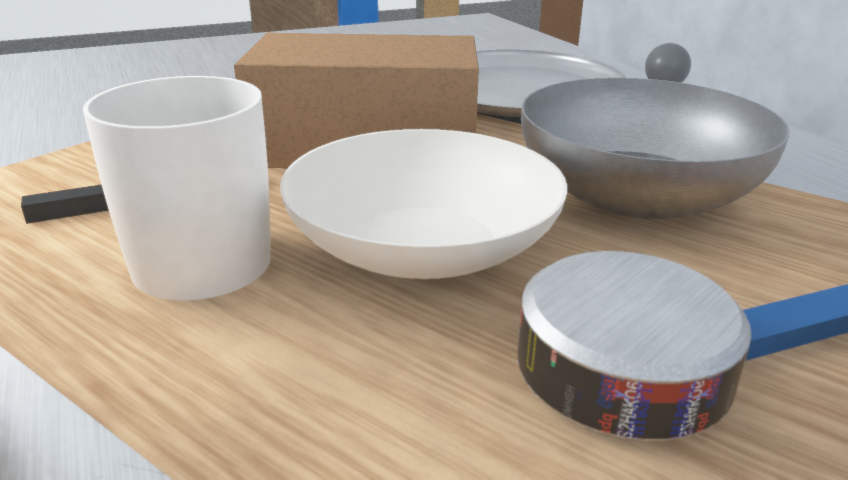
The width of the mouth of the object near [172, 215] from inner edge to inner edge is 7.3 centimetres.
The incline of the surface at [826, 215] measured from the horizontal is 0 deg.
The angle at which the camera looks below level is 29 deg.
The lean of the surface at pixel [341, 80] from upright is 0 deg.
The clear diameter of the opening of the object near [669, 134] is 14.8 centimetres.
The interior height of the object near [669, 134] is 4.3 centimetres.
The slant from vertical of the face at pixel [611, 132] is 46 deg.
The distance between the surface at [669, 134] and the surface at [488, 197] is 15.7 centimetres.
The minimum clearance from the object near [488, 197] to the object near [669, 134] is 0.5 centimetres.
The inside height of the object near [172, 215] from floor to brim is 8.3 centimetres.
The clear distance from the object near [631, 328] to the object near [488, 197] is 1.8 centimetres.
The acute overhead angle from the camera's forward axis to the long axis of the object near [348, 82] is 88 deg.
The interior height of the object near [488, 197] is 3.6 centimetres.
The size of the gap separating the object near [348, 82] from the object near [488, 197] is 3.2 centimetres.
